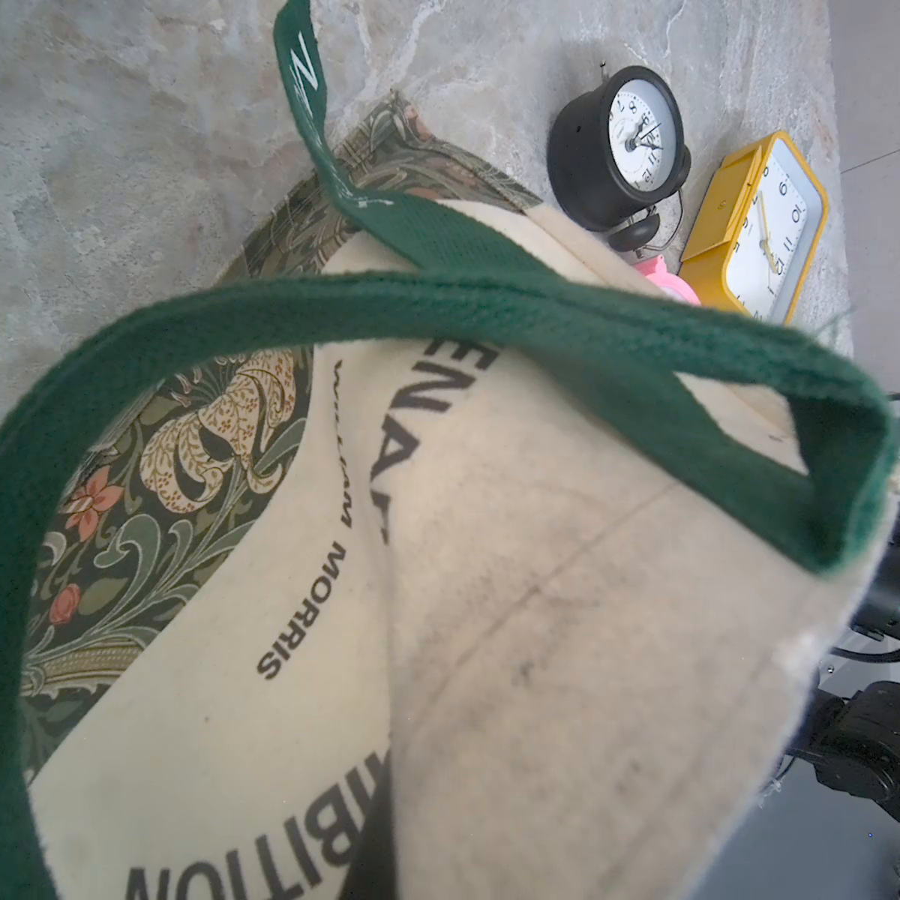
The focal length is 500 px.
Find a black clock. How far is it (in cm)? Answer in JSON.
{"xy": [620, 157], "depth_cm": 36.2}
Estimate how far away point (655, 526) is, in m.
0.062
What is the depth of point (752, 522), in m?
0.058
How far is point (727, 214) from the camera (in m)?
0.439
